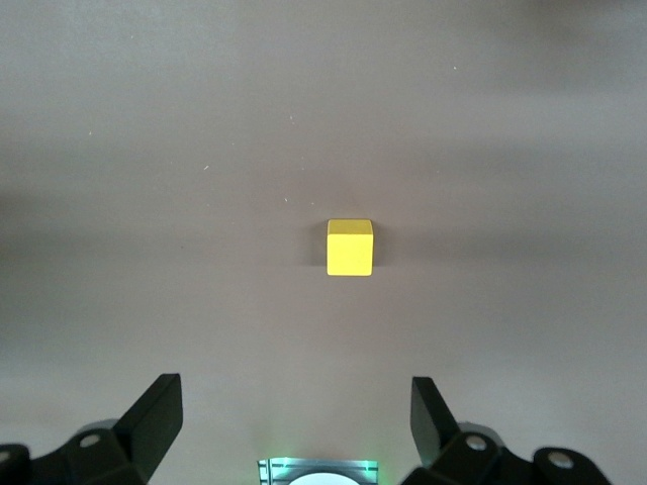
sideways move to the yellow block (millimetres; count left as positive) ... -38
